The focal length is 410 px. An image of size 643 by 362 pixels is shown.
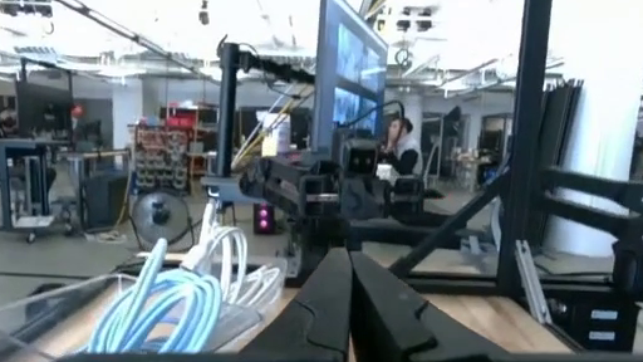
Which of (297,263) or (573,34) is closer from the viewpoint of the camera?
(297,263)

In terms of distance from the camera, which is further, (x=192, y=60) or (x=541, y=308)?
(x=192, y=60)

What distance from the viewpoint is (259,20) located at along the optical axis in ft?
13.112

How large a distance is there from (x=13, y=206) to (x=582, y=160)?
4615 millimetres

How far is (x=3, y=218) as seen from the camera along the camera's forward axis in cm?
312.1

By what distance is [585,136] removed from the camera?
3191 mm

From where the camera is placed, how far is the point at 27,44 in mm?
3886

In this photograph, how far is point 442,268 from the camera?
69.6 centimetres

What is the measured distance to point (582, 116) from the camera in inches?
126.41

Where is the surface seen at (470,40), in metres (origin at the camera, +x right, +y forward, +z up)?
(1.448, 4.044, 1.363)

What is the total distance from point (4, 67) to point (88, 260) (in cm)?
268.4

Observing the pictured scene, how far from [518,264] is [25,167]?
3791 millimetres

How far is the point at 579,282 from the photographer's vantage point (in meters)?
0.718

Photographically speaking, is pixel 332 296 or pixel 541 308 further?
pixel 541 308

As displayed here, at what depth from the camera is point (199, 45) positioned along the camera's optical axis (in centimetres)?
402.7

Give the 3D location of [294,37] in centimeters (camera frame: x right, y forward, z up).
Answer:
(-27.1, 407.4, 142.0)

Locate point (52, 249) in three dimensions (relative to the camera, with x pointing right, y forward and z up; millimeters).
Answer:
(-1907, 2789, -484)

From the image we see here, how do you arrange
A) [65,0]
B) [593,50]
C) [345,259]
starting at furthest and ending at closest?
[65,0]
[593,50]
[345,259]

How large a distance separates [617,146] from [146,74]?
4169mm

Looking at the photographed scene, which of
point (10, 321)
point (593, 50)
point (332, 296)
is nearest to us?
point (332, 296)

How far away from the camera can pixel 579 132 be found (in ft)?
10.589

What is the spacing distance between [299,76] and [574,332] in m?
0.839
